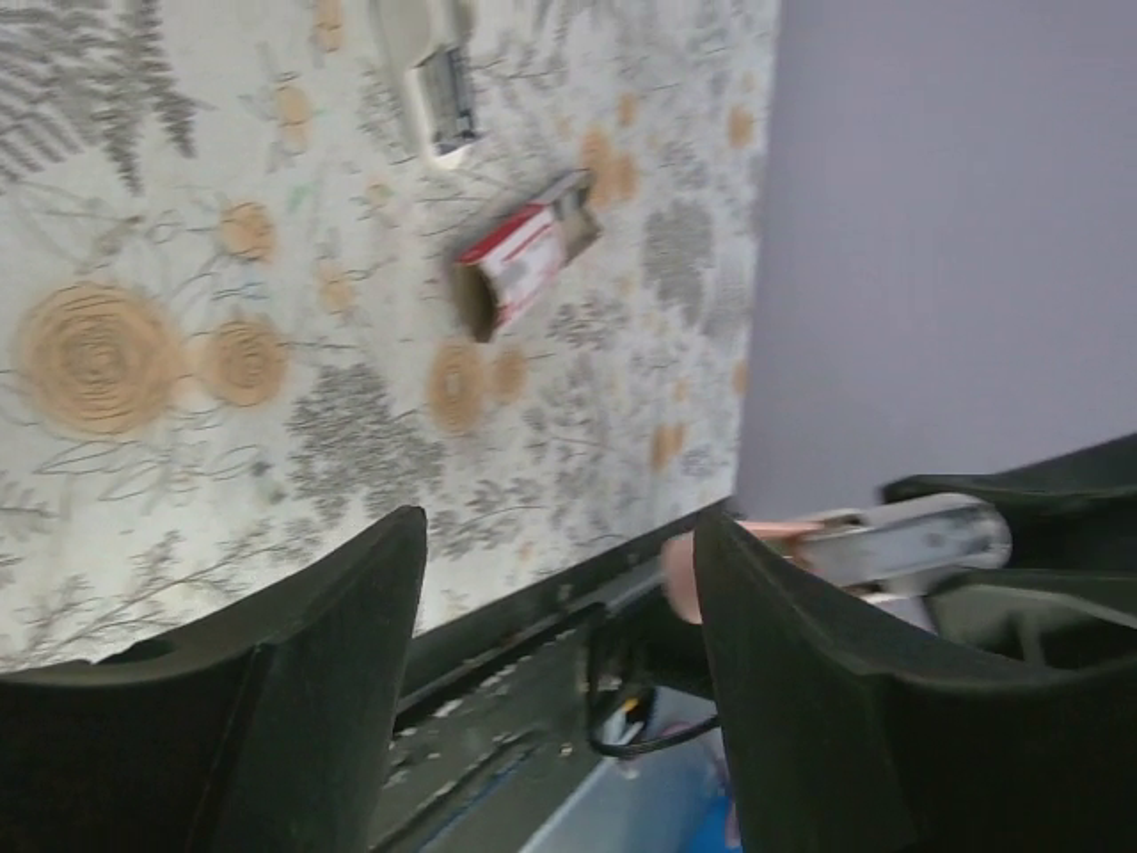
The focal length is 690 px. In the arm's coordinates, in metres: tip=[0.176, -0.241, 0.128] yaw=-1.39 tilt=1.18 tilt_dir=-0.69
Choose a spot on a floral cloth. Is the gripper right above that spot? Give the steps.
Floral cloth: at (242, 372)
Where the gripper would land: (202, 452)
Error right in the image: about 0.016 m
Error up in the image: about 0.021 m
Image right, in the arm's axes = (cos(yaw), sin(yaw)) = (cos(-1.39), sin(-1.39)) = (0.180, -0.984)
Image up, in the arm's axes = (-sin(yaw), cos(yaw)) = (0.984, 0.180)
Move = error right * image right + error up * image up = 0.016 * (0.180, -0.984) + 0.021 * (0.984, 0.180) = (0.024, -0.012) m
Goal = tip + move = (0.176, -0.241) + (0.024, -0.012) = (0.200, -0.253) m
Distance to move = sqrt(0.024^2 + (-0.012)^2) = 0.027 m
Lined up (within 0.02 m)? 0.027 >= 0.02, so no
